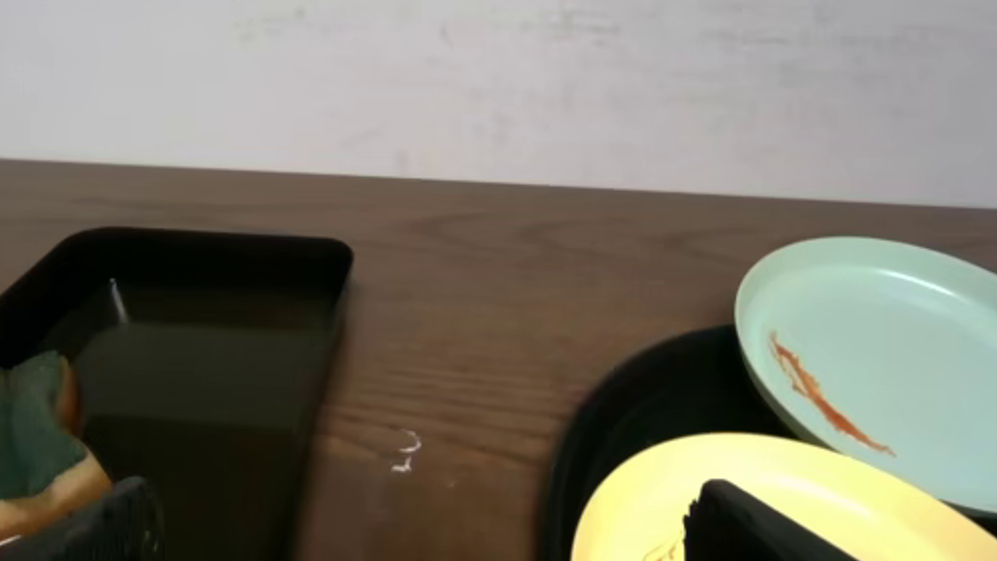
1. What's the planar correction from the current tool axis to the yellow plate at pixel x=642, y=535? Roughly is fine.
Right: 92 mm, then down: 144 mm
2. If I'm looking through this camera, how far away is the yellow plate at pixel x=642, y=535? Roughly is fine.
274 mm
